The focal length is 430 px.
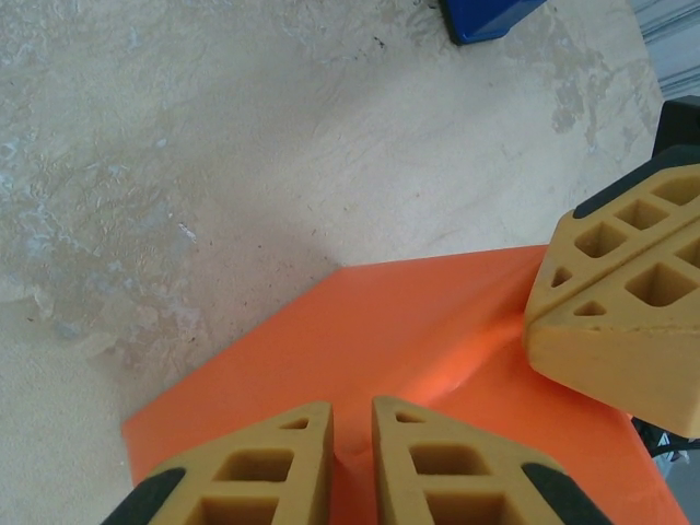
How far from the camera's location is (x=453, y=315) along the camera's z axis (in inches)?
4.87

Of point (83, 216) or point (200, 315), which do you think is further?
point (200, 315)

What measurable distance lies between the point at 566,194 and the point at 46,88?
39.3 cm

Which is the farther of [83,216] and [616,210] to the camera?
[83,216]

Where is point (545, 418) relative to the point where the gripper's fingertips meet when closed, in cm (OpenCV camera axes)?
(5.3, 0.8, 2.0)

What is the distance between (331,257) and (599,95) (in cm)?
35.6

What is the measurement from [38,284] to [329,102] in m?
0.18

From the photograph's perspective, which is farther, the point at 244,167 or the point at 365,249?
the point at 365,249

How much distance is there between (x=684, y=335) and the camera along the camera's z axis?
0.272 feet

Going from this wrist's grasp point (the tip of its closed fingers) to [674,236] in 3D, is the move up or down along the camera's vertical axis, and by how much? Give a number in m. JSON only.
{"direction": "up", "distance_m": 0.040}

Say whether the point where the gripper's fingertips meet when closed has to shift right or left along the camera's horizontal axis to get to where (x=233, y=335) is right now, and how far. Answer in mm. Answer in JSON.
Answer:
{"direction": "left", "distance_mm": 61}

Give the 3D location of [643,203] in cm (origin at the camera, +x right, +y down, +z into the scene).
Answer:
(7.6, -1.4, 10.8)

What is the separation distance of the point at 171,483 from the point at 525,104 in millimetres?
392

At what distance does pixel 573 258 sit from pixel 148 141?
0.20 meters

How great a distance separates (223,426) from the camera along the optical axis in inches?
5.28

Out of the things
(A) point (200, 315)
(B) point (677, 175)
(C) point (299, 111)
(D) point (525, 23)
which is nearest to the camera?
(B) point (677, 175)

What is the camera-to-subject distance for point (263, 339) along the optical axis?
0.677 ft

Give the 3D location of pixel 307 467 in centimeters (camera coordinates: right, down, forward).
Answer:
(-0.6, 3.1, 6.4)

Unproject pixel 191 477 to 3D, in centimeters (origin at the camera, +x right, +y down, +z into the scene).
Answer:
(-2.3, 3.2, 6.2)

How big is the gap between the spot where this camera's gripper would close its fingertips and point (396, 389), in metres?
0.02

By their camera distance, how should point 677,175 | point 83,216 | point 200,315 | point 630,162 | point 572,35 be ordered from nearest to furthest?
1. point 677,175
2. point 83,216
3. point 200,315
4. point 572,35
5. point 630,162

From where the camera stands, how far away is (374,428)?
0.09m

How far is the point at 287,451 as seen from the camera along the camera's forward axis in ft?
0.23

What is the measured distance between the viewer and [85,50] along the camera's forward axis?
19.9 centimetres

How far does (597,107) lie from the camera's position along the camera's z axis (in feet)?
1.40

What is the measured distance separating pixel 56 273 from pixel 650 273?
22.0 cm

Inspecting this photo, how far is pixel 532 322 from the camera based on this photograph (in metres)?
0.10
